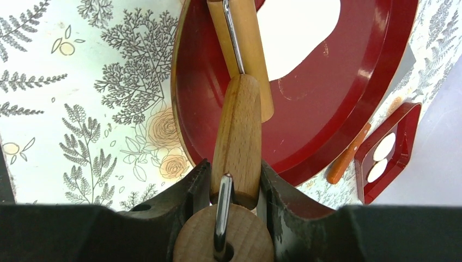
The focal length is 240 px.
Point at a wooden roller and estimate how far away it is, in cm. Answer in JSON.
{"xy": [238, 146], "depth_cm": 12.4}
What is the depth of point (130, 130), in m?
0.184
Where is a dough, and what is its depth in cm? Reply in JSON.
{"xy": [297, 22], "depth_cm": 21.4}
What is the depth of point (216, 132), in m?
0.227
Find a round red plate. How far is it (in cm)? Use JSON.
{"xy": [328, 95], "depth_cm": 29.6}
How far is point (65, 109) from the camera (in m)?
0.153
